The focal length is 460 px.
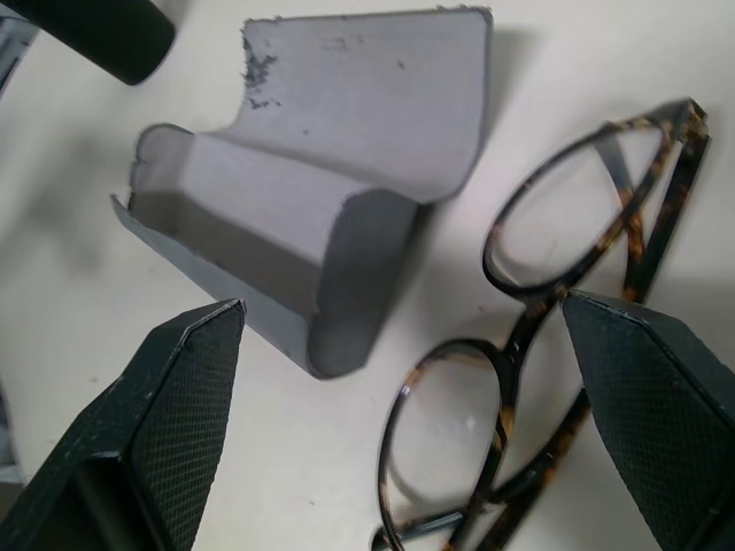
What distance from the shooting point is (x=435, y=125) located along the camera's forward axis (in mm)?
161

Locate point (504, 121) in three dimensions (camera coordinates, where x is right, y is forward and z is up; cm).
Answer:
(4.7, 14.7, 5.0)

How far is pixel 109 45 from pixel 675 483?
0.393m

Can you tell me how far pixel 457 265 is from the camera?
140mm

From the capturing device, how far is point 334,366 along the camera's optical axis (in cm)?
14.0

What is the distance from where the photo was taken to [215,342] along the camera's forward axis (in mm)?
83

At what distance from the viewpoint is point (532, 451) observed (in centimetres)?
10.9

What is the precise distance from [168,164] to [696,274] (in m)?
0.243

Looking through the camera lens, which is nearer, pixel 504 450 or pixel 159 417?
pixel 159 417

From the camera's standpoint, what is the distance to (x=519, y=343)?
0.119 m

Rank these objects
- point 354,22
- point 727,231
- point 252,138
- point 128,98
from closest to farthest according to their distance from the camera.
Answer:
point 727,231 < point 354,22 < point 252,138 < point 128,98

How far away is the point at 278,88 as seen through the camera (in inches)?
8.88

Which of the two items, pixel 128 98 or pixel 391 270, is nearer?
pixel 391 270

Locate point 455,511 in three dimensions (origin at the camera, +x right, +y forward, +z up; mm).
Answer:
(24, 115, -62)

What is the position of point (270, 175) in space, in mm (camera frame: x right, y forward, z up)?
(-39, 192, 41)

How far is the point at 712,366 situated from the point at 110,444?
83mm

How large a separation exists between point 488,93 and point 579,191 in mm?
49

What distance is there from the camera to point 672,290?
0.105m

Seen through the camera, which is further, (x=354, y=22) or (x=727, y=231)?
(x=354, y=22)

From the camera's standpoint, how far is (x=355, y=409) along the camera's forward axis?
143 mm

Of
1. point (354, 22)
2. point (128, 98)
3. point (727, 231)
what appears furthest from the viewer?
point (128, 98)

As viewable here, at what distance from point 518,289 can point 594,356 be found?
3.9 cm

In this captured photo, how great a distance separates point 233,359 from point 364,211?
6.0cm
